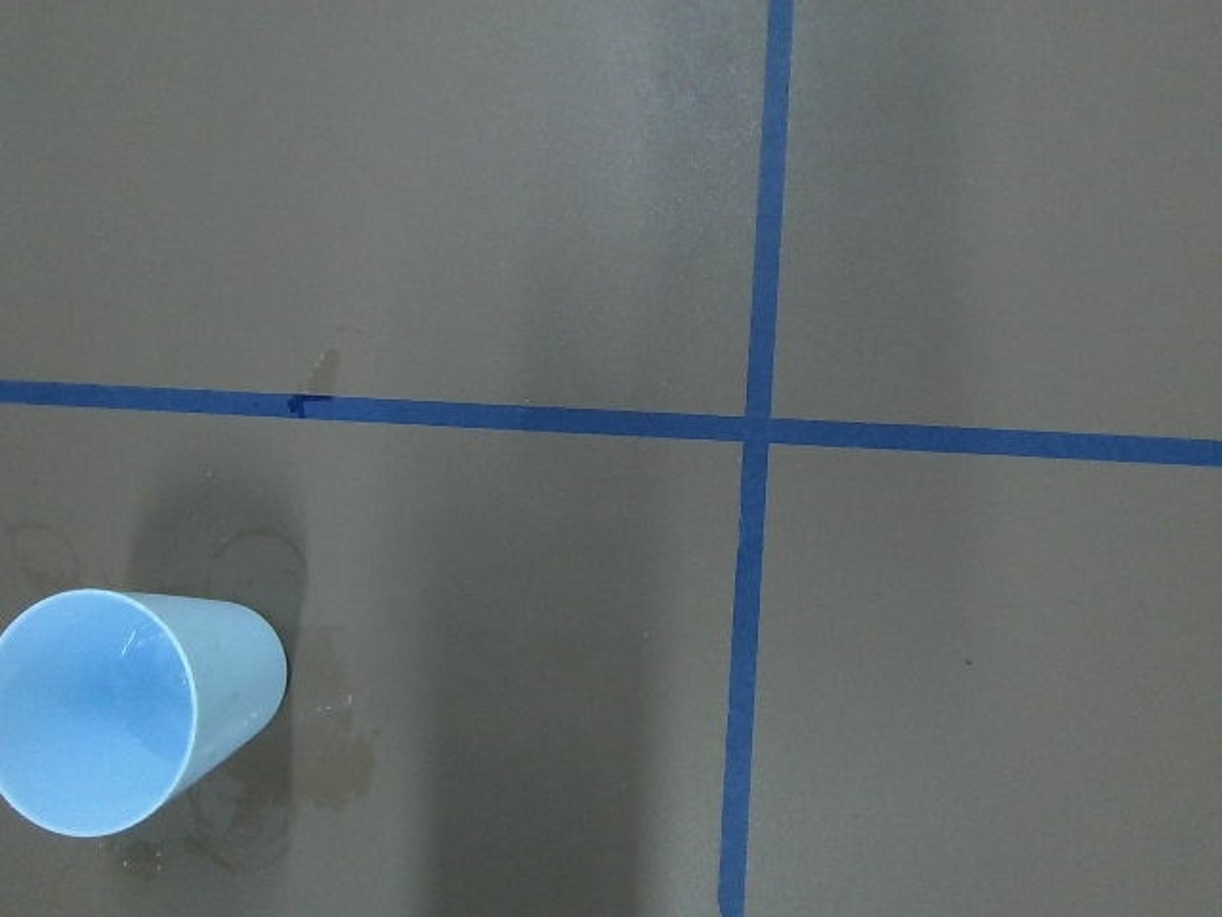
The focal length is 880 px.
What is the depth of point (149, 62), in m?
0.384
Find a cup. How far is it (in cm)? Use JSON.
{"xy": [134, 692], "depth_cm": 34.7}
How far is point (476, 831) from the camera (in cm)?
34.5
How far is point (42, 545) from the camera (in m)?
0.373
